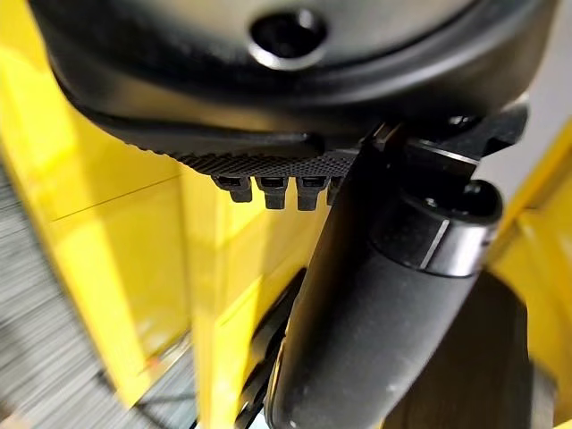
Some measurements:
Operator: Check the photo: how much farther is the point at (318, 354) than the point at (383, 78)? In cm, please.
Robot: 3.7
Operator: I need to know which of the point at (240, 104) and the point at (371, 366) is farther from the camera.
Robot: point at (371, 366)
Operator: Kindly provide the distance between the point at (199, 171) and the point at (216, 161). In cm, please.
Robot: 1.6
